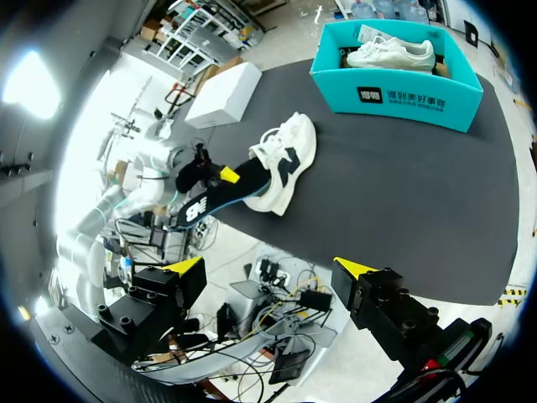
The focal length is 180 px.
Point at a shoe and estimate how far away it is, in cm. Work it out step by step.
Position in the image: (286, 149)
Opposite edges: (251, 147), (300, 174)
Span in pixels = sqrt((300 - 251)^2 + (174 - 147)^2) = 56 px
Physical span: about 14.1 cm
Depth = focal length * physical span / span in pixels = 180 * 14.1 / 56 = 45.3 cm
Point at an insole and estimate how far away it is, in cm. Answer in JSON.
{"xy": [254, 180], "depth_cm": 39.0}
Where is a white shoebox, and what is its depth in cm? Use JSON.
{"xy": [221, 102], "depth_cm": 63.0}
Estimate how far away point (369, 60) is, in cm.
32.9
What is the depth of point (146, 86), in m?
2.93
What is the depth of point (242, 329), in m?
0.95
